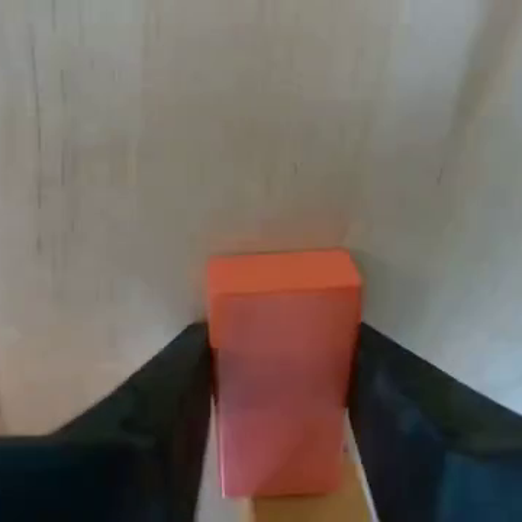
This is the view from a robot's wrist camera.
Width across the orange block, please.
Answer:
About 2.6 cm, judging by the image.
Could you estimate how far the orange block is from the camera?
Answer:
Estimated at 8.5 cm.
